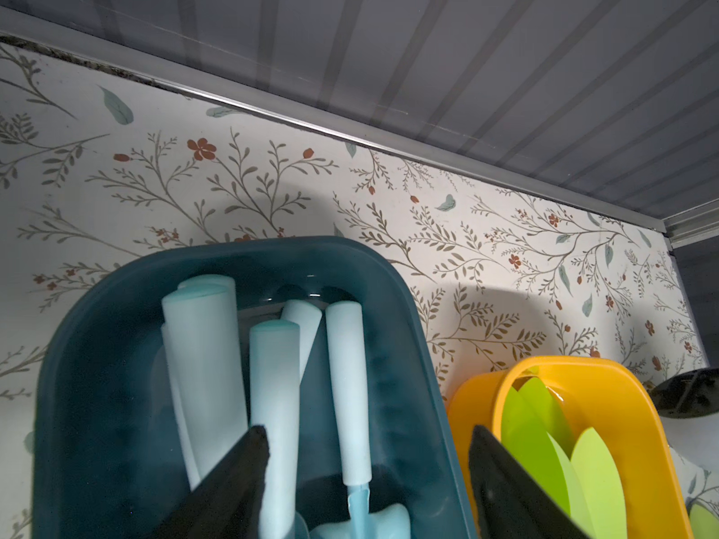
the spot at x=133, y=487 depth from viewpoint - 16 cm.
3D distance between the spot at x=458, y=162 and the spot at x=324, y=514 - 33 cm.
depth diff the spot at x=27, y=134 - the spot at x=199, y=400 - 4 cm.
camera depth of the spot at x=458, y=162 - 35 cm.
